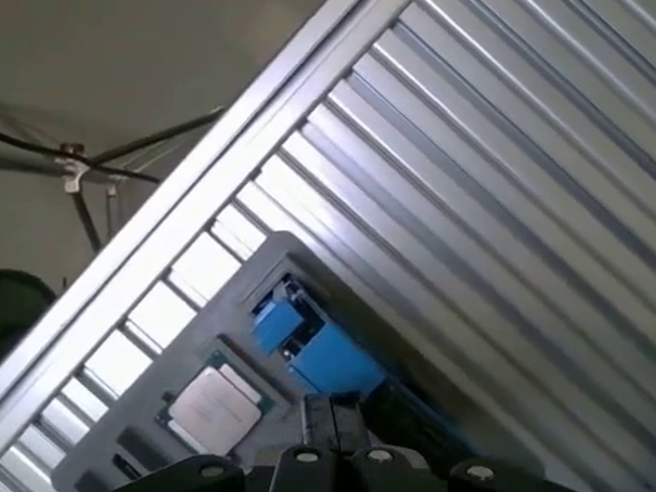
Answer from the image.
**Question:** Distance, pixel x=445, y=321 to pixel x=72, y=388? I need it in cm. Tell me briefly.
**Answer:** In the real scene, pixel x=445, y=321 and pixel x=72, y=388 are separated by 22.8 centimetres, point to point.

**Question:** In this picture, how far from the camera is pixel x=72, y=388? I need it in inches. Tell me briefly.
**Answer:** Along the camera's viewing axis, pixel x=72, y=388 is 13.6 inches out.

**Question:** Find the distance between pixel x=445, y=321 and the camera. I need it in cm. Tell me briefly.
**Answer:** The estimated depth of pixel x=445, y=321 from the camera is 35.7 centimetres.

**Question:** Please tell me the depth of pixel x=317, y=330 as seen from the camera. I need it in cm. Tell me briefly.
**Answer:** Looking through the camera, pixel x=317, y=330 is about 19.9 centimetres away.

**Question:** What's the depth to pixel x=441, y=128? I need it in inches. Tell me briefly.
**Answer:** Looking through the camera, pixel x=441, y=128 is about 14.1 inches away.

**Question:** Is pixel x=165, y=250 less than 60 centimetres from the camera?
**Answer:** yes

